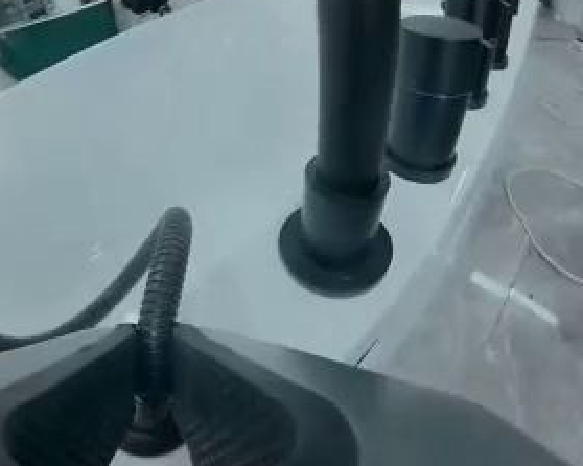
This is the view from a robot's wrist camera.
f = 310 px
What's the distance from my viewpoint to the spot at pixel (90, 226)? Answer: 63.5 centimetres
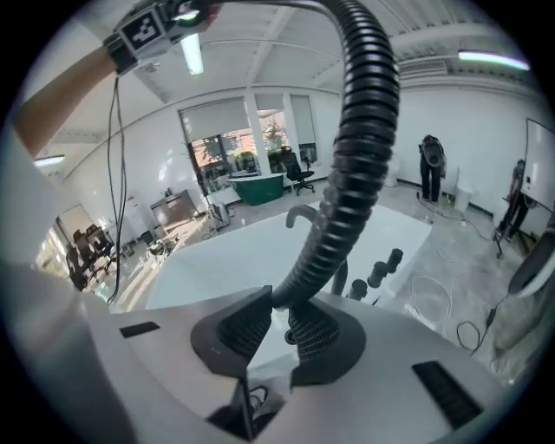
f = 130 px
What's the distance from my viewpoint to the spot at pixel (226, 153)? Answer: 280.2 centimetres
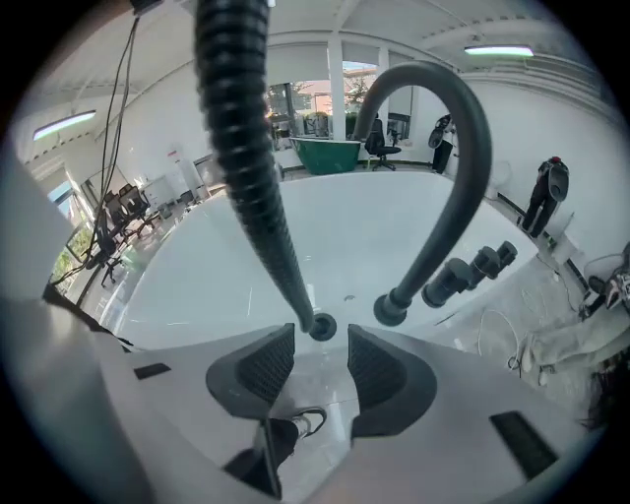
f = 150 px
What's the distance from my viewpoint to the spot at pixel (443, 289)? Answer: 18.2 centimetres
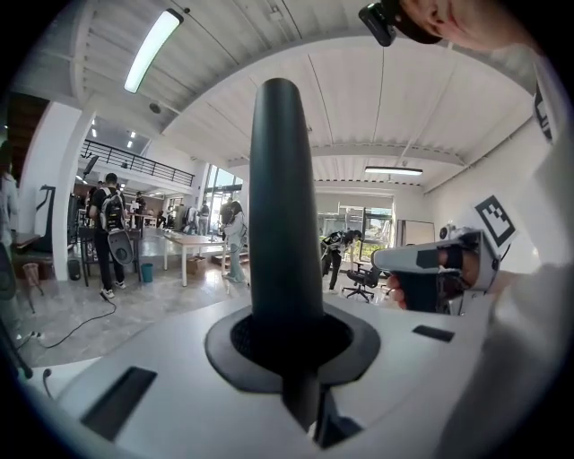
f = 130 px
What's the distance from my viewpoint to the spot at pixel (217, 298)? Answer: 174.0 centimetres
